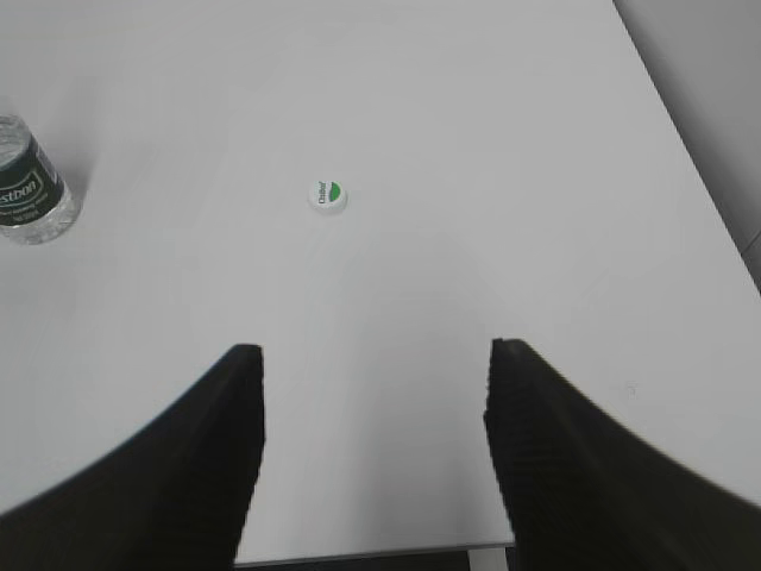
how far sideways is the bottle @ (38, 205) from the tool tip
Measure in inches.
left 9.5
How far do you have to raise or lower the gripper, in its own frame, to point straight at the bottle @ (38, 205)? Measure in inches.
down 2.6
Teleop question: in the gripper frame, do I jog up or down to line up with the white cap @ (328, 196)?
down
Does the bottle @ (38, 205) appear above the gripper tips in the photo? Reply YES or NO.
YES
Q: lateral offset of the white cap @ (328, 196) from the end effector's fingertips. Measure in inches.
left 1.3
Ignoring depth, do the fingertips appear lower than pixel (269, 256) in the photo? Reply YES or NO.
YES
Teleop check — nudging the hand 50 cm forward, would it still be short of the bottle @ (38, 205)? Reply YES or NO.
NO
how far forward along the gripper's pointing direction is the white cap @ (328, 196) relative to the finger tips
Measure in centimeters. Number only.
35.2
